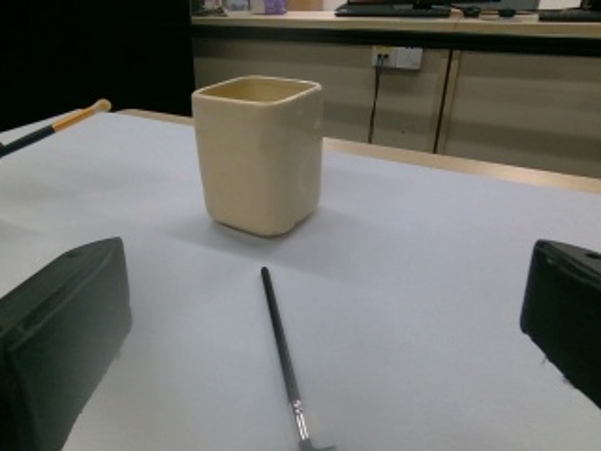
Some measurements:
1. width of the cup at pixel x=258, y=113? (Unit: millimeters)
~97 millimeters
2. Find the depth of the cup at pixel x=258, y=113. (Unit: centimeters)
~27.5 centimeters
